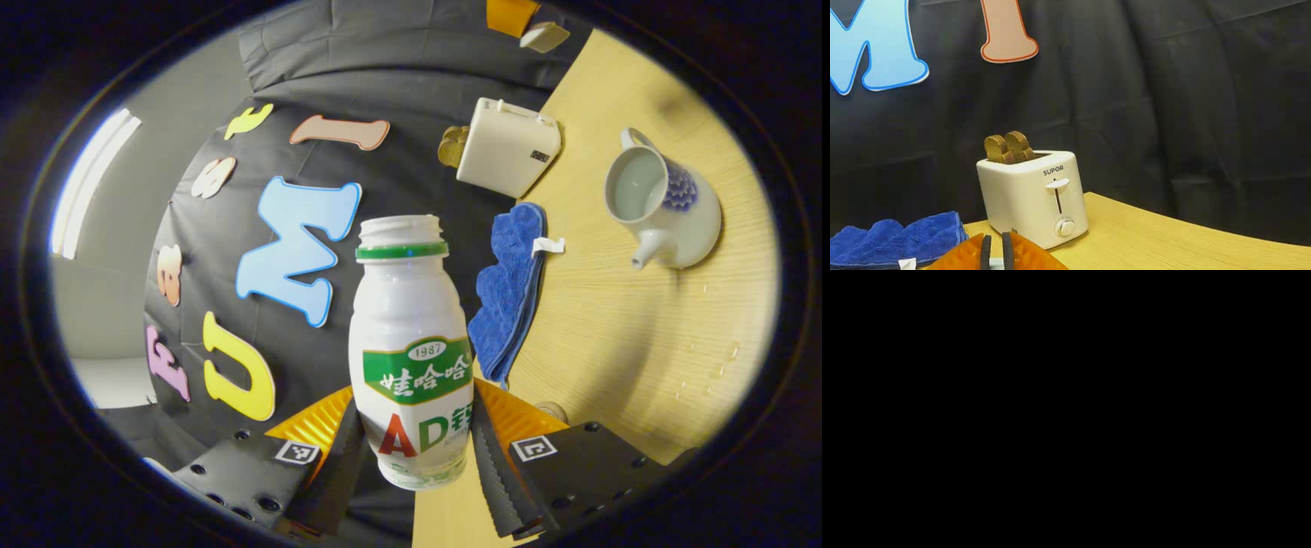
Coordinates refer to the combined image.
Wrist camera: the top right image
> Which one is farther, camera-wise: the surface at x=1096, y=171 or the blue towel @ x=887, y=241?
The surface at x=1096, y=171 is more distant.
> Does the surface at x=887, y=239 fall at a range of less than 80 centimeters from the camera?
Yes.
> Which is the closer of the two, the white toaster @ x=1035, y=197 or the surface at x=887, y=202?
the white toaster @ x=1035, y=197
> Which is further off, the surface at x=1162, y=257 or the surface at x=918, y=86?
The surface at x=918, y=86 is farther.
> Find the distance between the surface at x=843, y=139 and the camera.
It's 39.5 centimeters away.
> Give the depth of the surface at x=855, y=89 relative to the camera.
40.8 centimeters, roughly.
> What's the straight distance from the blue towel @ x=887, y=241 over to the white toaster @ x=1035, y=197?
roughly 25.1 centimeters
